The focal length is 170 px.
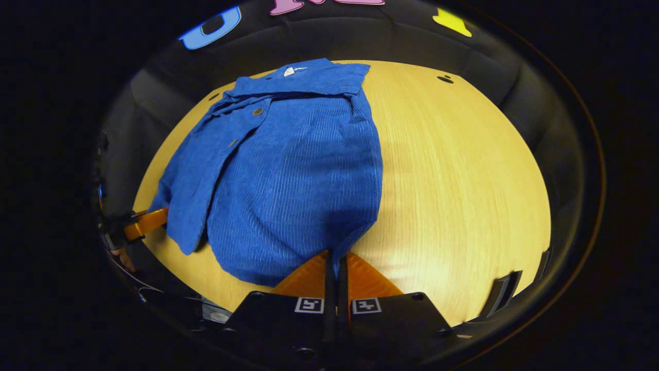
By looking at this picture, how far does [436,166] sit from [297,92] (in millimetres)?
266

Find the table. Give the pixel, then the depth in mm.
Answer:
(463,180), 153 mm

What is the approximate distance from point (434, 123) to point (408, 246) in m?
0.21

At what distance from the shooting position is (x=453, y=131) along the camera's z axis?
191mm

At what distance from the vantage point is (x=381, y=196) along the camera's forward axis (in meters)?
0.15

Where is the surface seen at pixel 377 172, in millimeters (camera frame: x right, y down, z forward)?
(47, -19, 160)

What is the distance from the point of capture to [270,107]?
250 millimetres

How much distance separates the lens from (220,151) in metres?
0.20

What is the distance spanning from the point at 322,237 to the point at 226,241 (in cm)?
10.2

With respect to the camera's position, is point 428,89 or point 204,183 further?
point 428,89

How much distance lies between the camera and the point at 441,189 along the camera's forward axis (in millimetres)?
152

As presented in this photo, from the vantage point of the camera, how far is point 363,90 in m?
0.26

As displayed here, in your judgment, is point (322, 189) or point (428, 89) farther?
point (428, 89)

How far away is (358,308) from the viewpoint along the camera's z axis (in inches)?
2.27

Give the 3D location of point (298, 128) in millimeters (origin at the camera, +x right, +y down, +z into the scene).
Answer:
(-45, -95, 209)

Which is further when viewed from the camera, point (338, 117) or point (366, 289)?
point (338, 117)

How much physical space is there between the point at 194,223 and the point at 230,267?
0.280ft

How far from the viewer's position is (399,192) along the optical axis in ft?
0.52
